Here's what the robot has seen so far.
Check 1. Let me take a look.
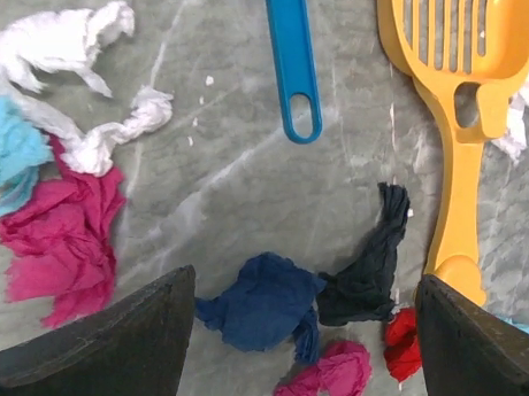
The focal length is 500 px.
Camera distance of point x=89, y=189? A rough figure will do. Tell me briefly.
206 mm from the camera.
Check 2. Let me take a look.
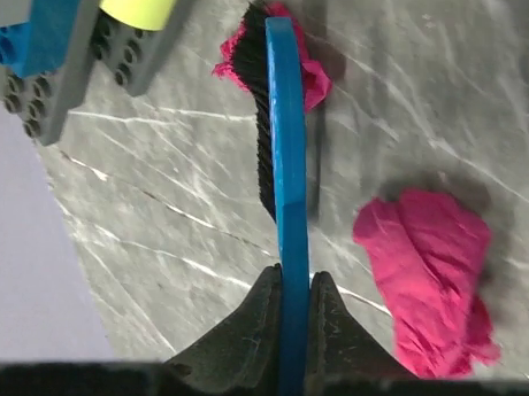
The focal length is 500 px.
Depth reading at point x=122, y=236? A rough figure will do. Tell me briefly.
Roughly 391 mm from the viewpoint.
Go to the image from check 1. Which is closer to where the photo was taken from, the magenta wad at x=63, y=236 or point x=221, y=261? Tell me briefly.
The magenta wad at x=63, y=236 is nearer.
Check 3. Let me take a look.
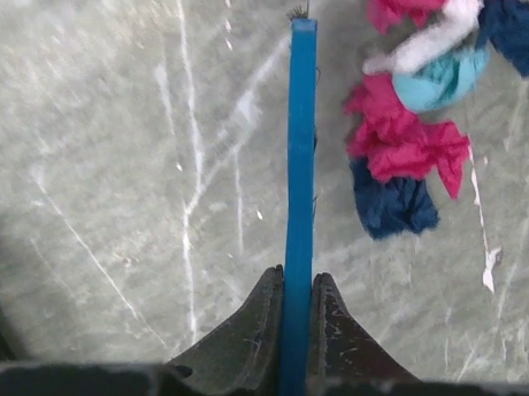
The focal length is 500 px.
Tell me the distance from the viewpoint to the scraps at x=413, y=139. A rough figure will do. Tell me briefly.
237 mm from the camera.
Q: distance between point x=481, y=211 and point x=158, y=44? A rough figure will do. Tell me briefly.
roughly 201 mm
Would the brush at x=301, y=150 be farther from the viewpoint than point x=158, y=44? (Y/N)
N
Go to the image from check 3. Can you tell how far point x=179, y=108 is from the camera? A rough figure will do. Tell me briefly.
258 mm, roughly.
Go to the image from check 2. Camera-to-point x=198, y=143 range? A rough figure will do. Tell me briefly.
Its depth is about 269 mm.
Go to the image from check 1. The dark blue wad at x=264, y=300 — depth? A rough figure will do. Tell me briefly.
Looks like 224 mm.
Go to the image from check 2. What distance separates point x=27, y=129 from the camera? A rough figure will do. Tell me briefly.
Point x=27, y=129 sits about 271 mm away.
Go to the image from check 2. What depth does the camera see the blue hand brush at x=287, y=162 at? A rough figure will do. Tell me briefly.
About 122 mm.
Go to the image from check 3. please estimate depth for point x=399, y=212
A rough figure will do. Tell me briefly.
Close to 263 mm.
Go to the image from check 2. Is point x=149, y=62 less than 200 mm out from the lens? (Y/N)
N
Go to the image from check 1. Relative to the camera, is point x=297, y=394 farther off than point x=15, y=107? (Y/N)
Y
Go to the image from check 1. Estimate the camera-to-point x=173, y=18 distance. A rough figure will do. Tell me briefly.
The depth is 230 mm.
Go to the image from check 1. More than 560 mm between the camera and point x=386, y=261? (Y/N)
N
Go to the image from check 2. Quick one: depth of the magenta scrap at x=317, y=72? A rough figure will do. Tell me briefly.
Its depth is about 180 mm.
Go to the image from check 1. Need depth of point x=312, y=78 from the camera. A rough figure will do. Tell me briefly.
I'd estimate 246 mm.
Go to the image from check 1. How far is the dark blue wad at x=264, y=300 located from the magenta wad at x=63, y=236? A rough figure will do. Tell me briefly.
Roughly 87 mm in a straight line.
